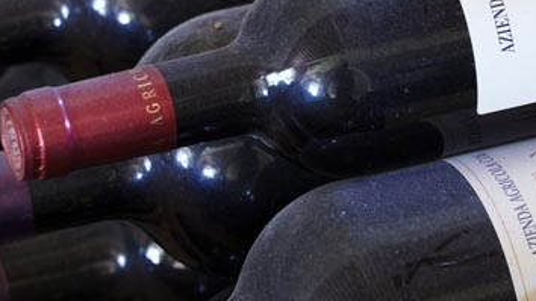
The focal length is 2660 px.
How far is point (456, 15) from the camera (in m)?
0.978
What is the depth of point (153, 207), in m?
1.054
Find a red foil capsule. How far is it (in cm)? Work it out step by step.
Pixel: (87, 123)
Opposite edges: (2, 142), (171, 105)
Span in the image = √((171 - 2)² + (142 - 105)²) = 173 px
Real span ≈ 6.2 cm
Distance = focal length · real span / span in the image = 2660 · 6.2 / 173 = 95.3 cm
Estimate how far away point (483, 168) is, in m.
0.989
